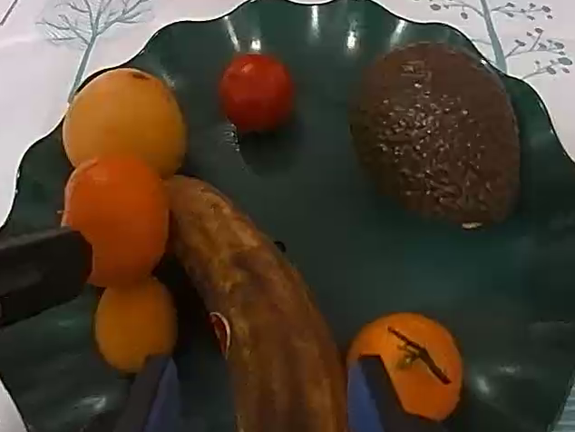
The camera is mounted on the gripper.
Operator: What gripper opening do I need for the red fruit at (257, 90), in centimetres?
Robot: 3.2 cm
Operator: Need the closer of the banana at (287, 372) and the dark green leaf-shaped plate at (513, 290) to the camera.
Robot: The banana
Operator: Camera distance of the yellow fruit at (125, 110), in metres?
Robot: 0.208 m
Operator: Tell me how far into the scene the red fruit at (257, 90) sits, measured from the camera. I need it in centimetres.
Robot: 23.0 cm
